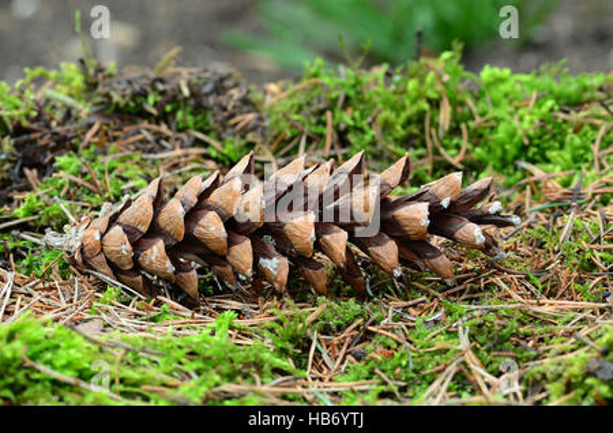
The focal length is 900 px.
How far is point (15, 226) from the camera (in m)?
0.306
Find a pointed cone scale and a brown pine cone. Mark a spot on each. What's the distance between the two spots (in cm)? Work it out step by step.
Pointed cone scale: pixel (380, 252), depth ≈ 26.3 cm
Brown pine cone: pixel (288, 226), depth ≈ 26.1 cm
Gap in the image plane ≈ 2.8 cm
Depth gap = 26.3 - 26.1 = 0.2 cm
Distance = sqrt(gap in the image plane^2 + depth gap^2) = sqrt(2.8^2 + 0.2^2) = 2.8 cm
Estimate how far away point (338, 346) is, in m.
0.258
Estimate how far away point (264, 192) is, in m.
0.266
